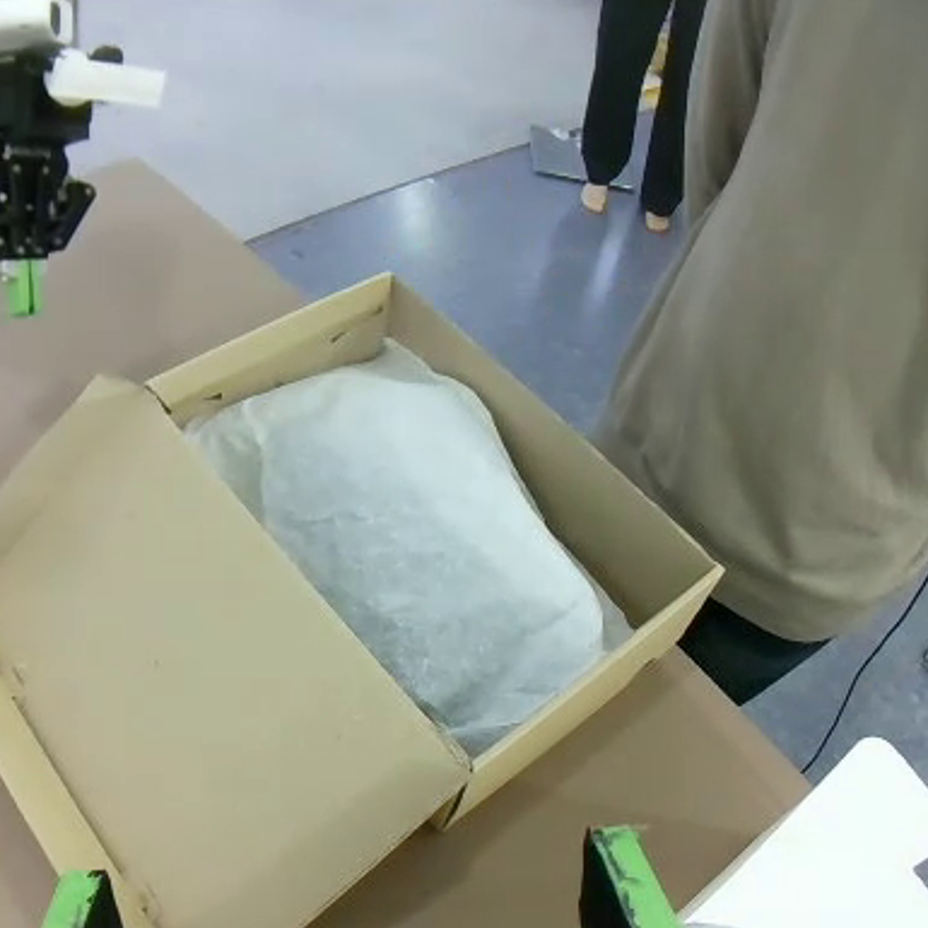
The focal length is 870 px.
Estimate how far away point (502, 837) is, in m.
0.526
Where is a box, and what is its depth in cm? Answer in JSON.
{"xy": [194, 736], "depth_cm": 48.8}
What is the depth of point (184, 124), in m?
2.619
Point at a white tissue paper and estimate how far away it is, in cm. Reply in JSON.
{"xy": [374, 471], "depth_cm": 56.3}
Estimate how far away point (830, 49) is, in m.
0.368
